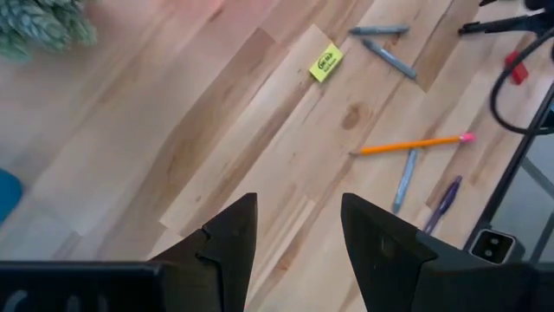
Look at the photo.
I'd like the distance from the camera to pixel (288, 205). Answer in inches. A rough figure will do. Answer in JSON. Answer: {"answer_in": 13}
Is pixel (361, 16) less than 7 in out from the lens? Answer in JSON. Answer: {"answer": false}
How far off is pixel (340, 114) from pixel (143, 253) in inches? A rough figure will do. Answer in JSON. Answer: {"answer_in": 10}
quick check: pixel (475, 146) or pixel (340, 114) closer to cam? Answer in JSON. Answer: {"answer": "pixel (340, 114)"}
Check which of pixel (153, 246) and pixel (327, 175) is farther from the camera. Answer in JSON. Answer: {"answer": "pixel (327, 175)"}
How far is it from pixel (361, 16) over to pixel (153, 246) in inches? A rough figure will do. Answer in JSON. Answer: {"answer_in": 14}
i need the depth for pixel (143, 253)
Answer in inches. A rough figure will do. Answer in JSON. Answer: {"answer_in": 11}
